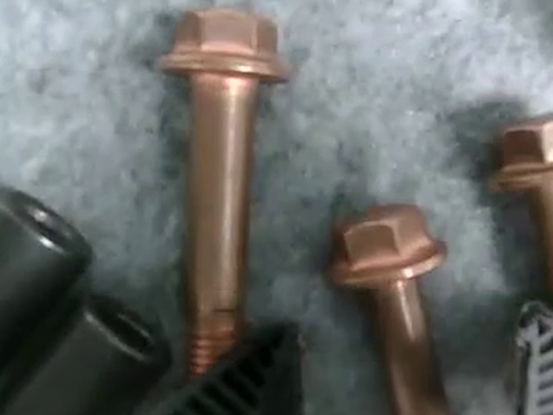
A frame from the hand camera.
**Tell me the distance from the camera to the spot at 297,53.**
around 12.3 centimetres

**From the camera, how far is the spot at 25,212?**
around 11.1 centimetres

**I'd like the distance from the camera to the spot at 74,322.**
around 11.1 centimetres

